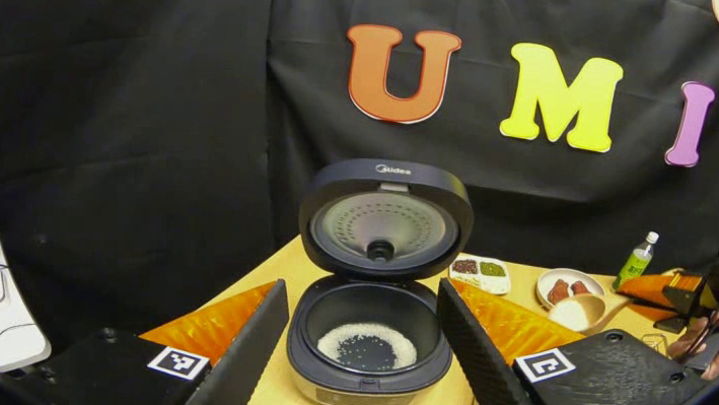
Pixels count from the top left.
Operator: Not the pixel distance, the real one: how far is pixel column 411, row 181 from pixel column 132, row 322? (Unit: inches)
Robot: Best guess: 39.4 in.
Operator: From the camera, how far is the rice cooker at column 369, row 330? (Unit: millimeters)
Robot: Roughly 502 mm.
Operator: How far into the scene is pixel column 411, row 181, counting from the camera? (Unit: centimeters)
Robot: I'd say 33.1 cm.
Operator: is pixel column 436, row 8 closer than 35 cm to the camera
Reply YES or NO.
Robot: NO
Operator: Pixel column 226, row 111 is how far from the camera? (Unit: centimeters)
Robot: I'd estimate 83.3 cm.
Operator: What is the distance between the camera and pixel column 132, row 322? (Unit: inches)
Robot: Pixel column 132, row 322 sits about 30.1 in away.
